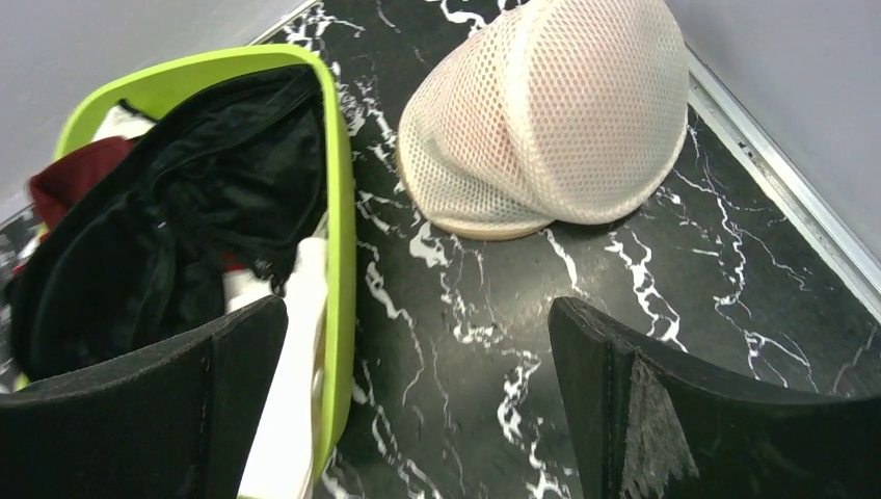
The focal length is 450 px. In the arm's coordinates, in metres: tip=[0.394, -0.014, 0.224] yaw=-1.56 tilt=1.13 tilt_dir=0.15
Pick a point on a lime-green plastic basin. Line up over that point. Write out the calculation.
Lime-green plastic basin: at (160, 85)
Going straight down, the gripper lands at: (502, 337)
Error right in the image ≈ -0.275 m
Error up in the image ≈ 0.216 m
Image right, in the arm's axes = (cos(yaw), sin(yaw)) = (cos(-1.56), sin(-1.56)) = (0.011, -1.000)
Image up, in the arm's axes = (-sin(yaw), cos(yaw)) = (1.000, 0.011)
Move = error right × image right + error up × image up = -0.275 × (0.011, -1.000) + 0.216 × (1.000, 0.011) = (0.213, 0.277) m
Goal = tip + move = (0.394, -0.014) + (0.213, 0.277) = (0.607, 0.263) m
Length of the move = √(0.213² + 0.277²) = 0.349 m
Lined up already (within 0.02 m)? 0.349 ≥ 0.02, so no
